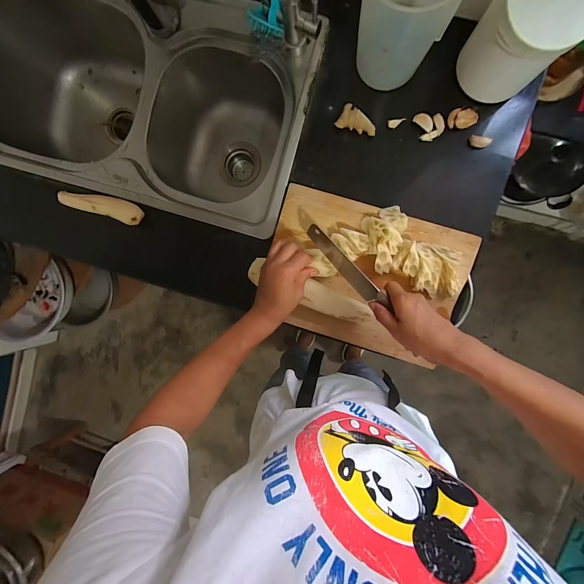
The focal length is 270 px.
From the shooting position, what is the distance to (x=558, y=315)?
1211 millimetres

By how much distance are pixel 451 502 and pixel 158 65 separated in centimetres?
74.0

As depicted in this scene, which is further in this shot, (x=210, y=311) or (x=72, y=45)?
(x=210, y=311)

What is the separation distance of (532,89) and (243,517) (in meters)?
0.677

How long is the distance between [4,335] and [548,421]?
131.6cm

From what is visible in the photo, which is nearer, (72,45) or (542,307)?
(72,45)

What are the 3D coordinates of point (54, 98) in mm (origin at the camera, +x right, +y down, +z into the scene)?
(-561, -456, 635)

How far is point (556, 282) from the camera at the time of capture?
1.188 m

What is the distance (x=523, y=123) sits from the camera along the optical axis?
430 millimetres

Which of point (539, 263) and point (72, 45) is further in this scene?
point (539, 263)

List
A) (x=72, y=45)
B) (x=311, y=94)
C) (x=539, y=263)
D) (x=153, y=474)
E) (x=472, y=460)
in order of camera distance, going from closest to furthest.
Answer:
(x=153, y=474)
(x=311, y=94)
(x=72, y=45)
(x=539, y=263)
(x=472, y=460)

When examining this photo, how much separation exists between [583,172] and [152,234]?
50.09 inches

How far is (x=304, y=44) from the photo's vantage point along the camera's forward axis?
44.7cm

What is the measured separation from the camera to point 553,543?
1256 millimetres

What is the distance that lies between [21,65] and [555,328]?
6.482 feet

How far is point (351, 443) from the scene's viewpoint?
0.246 metres

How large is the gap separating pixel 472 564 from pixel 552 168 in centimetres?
120.5

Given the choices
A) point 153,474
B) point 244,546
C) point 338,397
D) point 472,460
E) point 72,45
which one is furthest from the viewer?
point 472,460

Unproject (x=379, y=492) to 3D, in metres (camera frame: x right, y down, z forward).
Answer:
(0.067, 0.154, 0.207)

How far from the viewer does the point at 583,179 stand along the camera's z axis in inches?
34.61

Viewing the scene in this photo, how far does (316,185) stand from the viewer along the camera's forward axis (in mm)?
482

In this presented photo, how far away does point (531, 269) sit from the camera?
3.942 ft

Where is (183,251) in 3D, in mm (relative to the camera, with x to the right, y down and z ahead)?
(-207, -78, 515)
